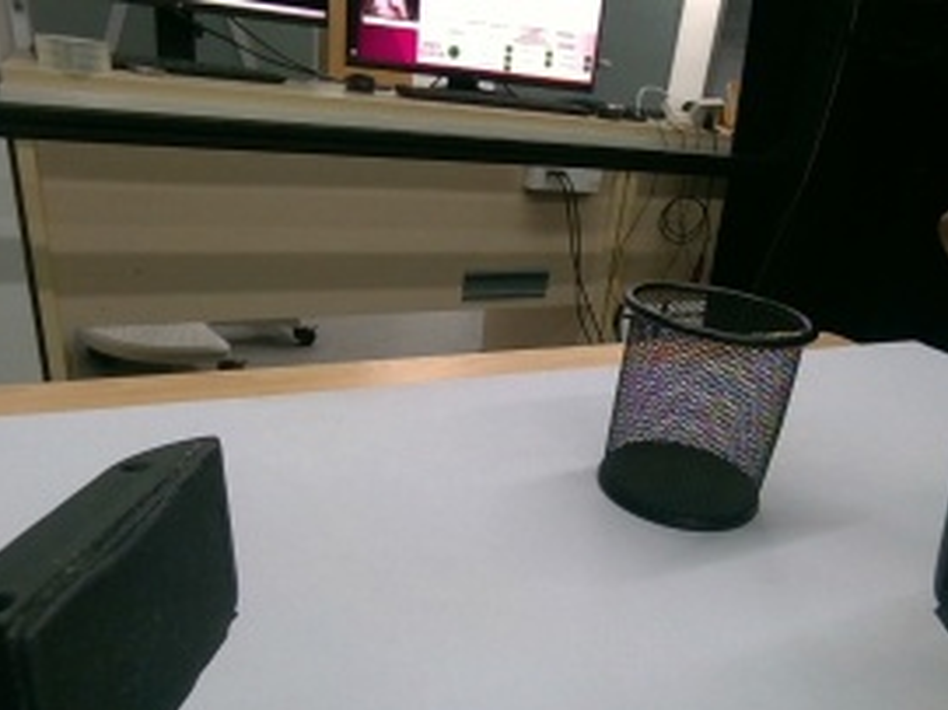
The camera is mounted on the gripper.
**In the real world, how wide is the cup, in centimetres?**
approximately 7.8 cm

**How big is the cup along its longest side, in centimetres?**
approximately 12.4 cm

**I'd like the distance from the camera to the cup. (in centimetres)**
approximately 32.3 cm

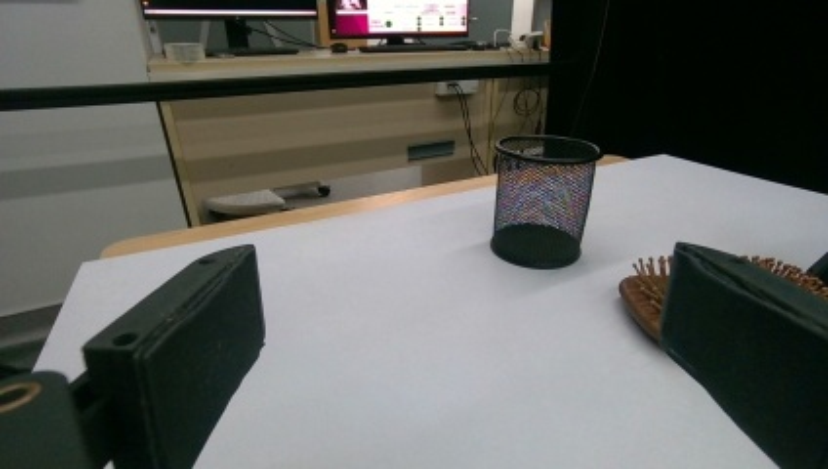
**I'd like the distance from the camera to the monitor located at (x=391, y=20). (in centimetres)**
approximately 172.9 cm

